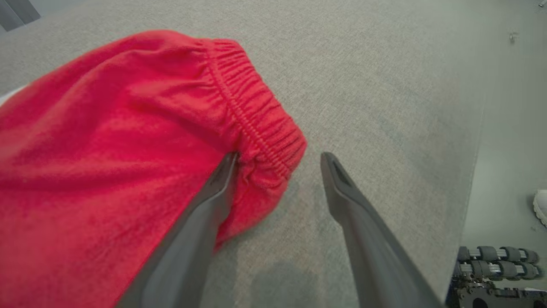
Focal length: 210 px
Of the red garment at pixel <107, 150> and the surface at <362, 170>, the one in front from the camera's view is the red garment at pixel <107, 150>.
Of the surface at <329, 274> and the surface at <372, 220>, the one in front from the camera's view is the surface at <372, 220>.
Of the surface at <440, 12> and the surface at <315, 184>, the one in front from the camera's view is the surface at <315, 184>.
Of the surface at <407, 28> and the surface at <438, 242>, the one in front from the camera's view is the surface at <438, 242>.
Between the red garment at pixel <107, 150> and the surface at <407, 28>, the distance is 30.2cm.
